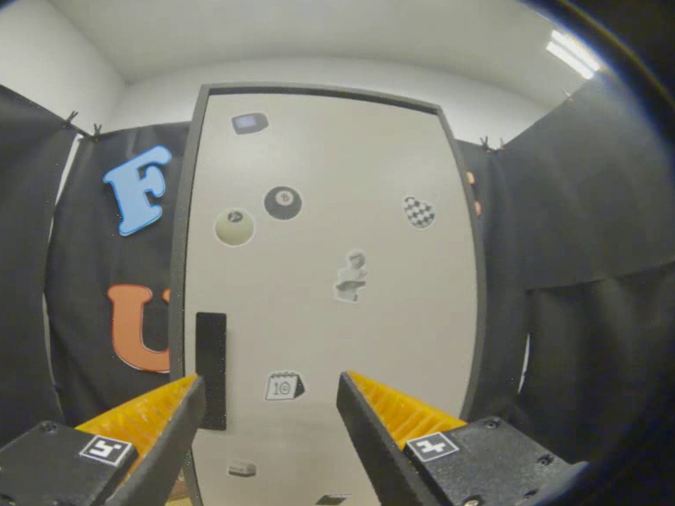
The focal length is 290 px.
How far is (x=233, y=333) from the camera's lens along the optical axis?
26.8cm

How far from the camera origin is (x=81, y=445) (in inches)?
1.51

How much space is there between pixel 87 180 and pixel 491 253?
1.82 m

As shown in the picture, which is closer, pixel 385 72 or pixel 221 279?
pixel 221 279

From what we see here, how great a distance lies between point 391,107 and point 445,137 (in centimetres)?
9.3

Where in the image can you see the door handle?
(211, 370)

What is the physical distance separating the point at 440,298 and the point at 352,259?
0.12 m

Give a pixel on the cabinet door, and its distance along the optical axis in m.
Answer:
(341, 341), 0.290 m

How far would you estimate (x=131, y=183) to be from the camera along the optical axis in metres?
0.93

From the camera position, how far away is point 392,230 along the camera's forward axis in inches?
12.94

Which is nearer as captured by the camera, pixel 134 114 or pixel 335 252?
pixel 335 252

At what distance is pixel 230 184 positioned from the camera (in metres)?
0.30

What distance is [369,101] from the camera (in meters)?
0.38

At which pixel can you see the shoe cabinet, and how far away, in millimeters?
(328, 298), 297 millimeters

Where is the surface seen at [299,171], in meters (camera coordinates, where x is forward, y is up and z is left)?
(0.324, 0.111, 0.040)

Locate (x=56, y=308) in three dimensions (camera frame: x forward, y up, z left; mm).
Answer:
(739, -249, 1142)

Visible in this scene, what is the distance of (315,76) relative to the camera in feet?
5.18

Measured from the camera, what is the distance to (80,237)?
2.794 feet

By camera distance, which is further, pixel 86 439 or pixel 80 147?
pixel 80 147

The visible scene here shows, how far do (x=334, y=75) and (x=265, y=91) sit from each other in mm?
1668
